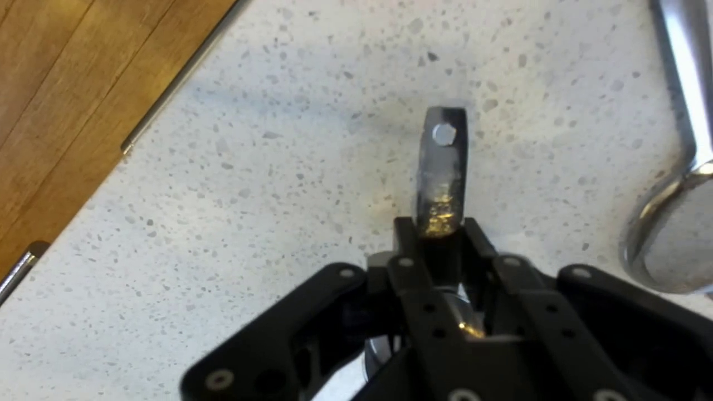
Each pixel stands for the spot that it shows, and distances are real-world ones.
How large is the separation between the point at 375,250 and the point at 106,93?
1213 mm

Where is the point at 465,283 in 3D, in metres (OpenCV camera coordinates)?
(0.040, 0.030, 0.152)

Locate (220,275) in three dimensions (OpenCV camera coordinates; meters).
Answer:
(-0.069, 0.037, 0.205)

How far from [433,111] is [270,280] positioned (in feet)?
0.384

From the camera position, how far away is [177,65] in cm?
108.4

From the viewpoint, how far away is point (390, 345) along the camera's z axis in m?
0.124

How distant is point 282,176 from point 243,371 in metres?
0.104

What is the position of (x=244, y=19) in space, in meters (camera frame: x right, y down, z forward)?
(-0.041, -0.065, 0.145)

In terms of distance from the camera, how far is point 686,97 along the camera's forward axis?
5.88 inches

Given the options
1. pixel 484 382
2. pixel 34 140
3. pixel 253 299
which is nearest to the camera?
pixel 484 382

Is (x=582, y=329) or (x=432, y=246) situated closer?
(x=582, y=329)

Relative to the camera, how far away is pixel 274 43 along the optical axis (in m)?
0.149

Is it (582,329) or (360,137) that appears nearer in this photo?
(582,329)

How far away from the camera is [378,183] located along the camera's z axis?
0.176 meters

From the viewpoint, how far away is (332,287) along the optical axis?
4.40 inches

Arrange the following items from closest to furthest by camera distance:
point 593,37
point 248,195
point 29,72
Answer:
1. point 593,37
2. point 248,195
3. point 29,72

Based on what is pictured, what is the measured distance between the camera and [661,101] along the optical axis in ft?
0.508

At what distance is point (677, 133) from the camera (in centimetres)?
16.1

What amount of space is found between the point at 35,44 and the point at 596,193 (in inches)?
53.76

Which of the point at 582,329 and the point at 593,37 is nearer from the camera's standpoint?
the point at 582,329

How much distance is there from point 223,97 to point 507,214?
0.425 feet

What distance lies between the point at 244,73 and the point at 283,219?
6.6cm

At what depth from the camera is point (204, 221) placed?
7.43 inches
